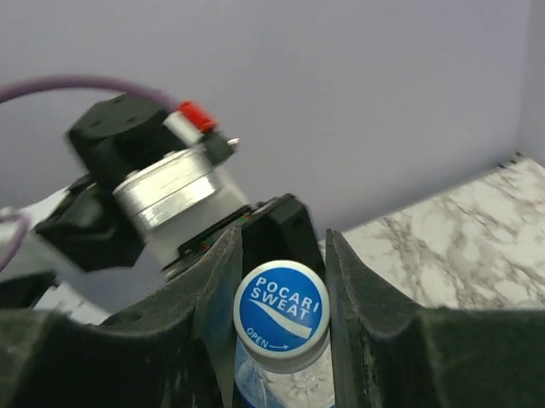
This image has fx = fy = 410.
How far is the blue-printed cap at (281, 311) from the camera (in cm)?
10.7
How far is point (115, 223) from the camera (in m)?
0.307
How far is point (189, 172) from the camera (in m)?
0.188
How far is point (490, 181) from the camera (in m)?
0.879
